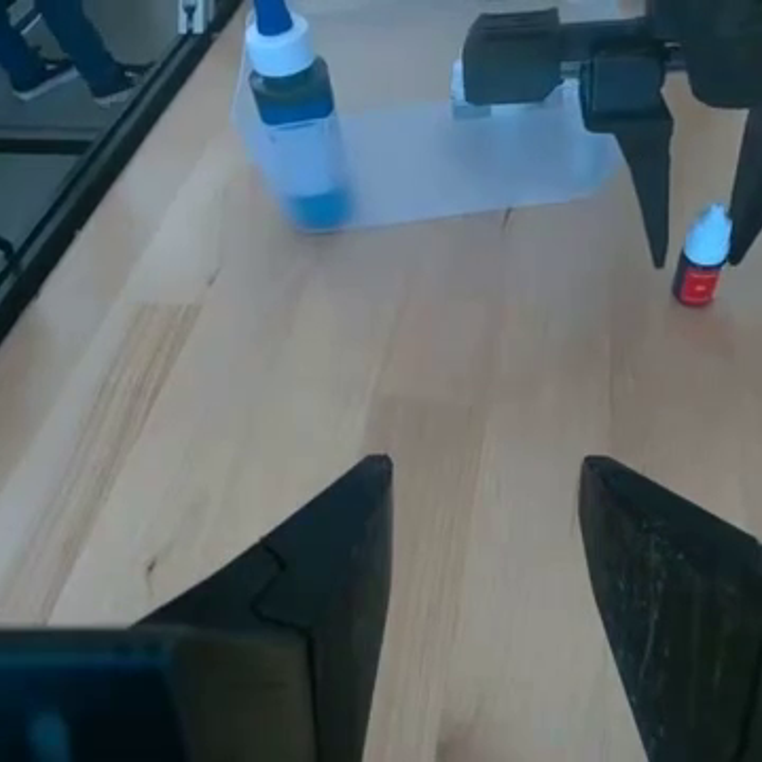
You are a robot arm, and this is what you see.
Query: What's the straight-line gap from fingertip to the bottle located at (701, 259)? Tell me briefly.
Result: It measures 8.1 inches.
